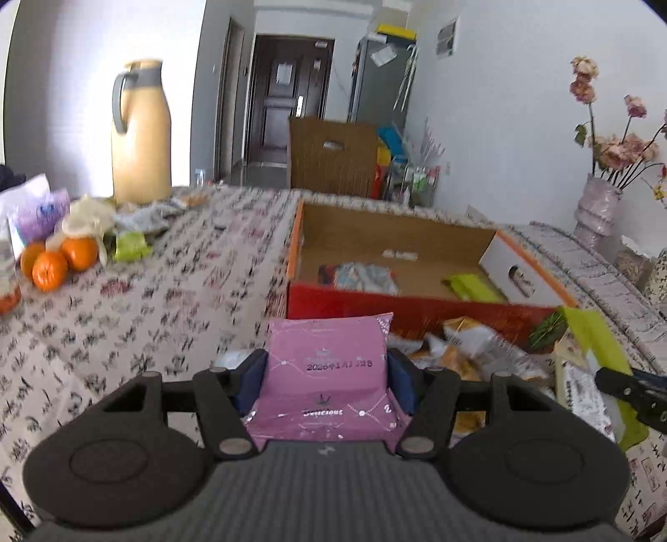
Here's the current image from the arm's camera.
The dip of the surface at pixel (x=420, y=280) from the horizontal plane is 1°.
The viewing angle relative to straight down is 61°.
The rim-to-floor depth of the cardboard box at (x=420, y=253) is 7 centimeters.
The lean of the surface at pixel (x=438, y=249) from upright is 1°.
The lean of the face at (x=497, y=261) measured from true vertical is 12°.
